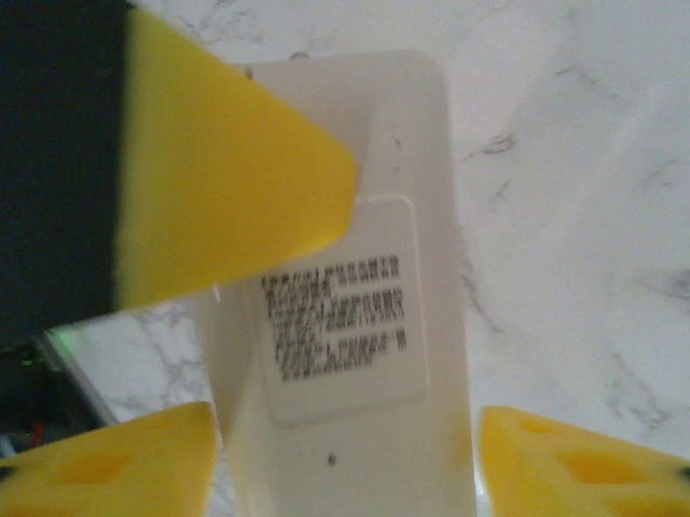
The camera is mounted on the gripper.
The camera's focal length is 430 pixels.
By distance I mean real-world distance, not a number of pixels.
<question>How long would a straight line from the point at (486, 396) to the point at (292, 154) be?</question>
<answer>Around 6.0 inches, point to point.</answer>
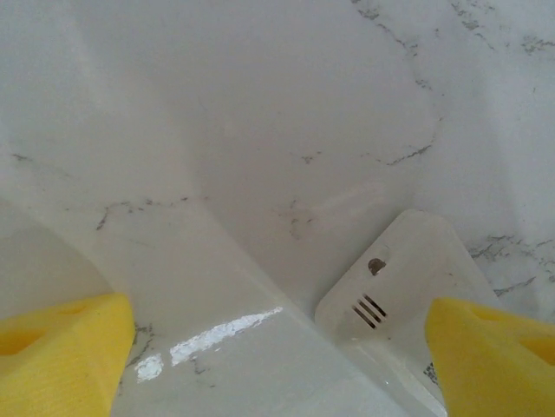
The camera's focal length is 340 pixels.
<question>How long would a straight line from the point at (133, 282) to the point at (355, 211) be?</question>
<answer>Around 2.8 inches, point to point.</answer>
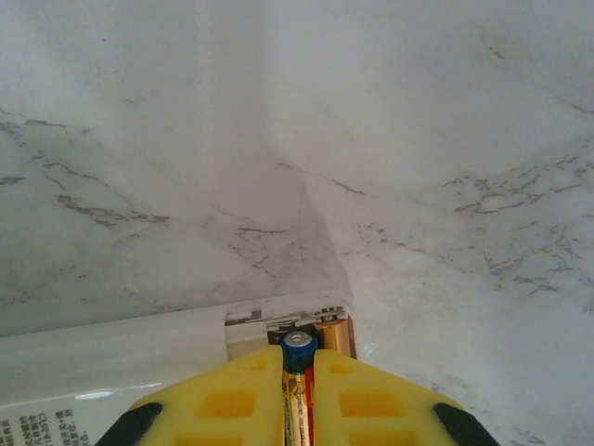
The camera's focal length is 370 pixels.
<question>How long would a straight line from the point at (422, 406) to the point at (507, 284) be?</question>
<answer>Around 2.5 inches, point to point.</answer>
